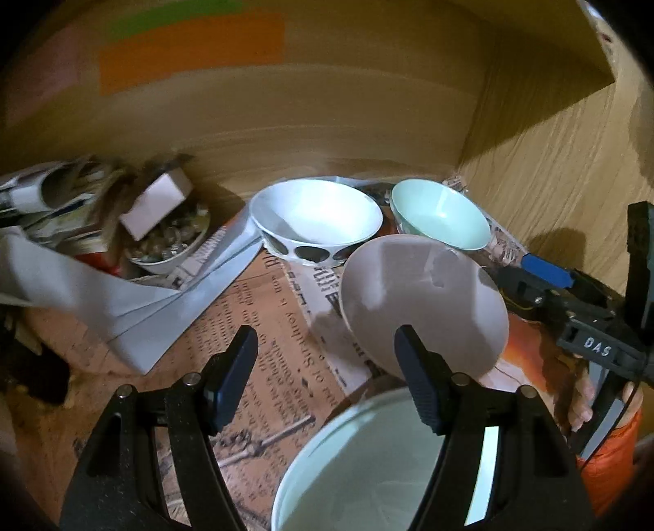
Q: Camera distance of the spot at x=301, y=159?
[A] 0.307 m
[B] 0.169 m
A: A
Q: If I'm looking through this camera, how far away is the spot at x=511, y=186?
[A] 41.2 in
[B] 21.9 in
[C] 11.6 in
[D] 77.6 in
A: C
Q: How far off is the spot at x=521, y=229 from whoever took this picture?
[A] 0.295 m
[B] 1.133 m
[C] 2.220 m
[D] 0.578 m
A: A
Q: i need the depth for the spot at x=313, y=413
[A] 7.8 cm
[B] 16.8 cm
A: B
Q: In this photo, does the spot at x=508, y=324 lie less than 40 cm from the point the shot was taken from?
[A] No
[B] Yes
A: B
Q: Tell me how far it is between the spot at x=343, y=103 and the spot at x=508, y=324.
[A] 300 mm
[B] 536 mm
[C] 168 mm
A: A
